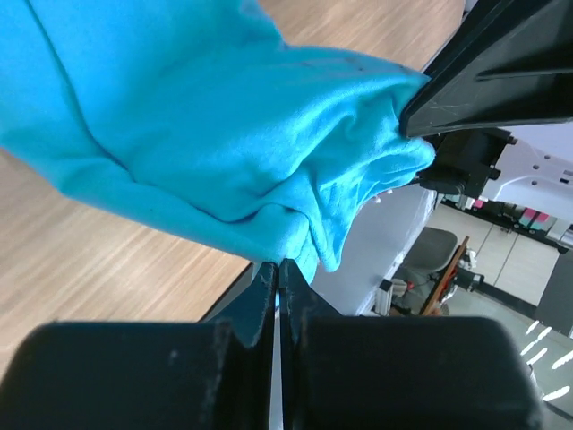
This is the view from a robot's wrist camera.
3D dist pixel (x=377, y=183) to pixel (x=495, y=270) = 4.488 metres
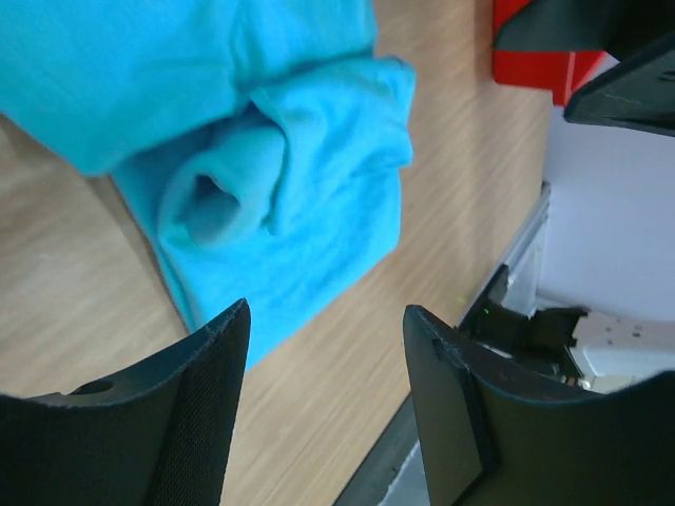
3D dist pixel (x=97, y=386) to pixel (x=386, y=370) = 0.389 metres
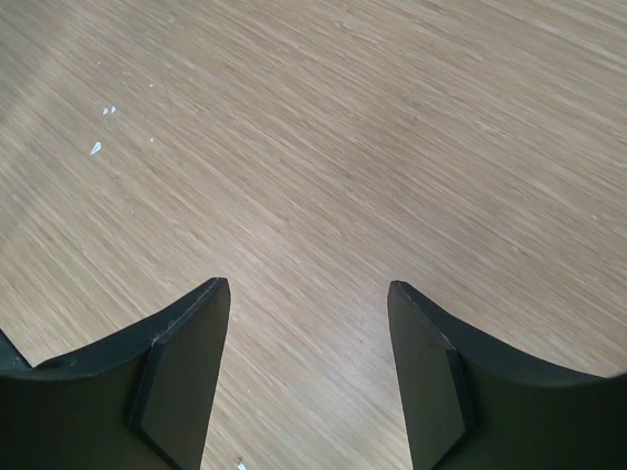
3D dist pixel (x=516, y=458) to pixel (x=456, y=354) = 0.025 metres
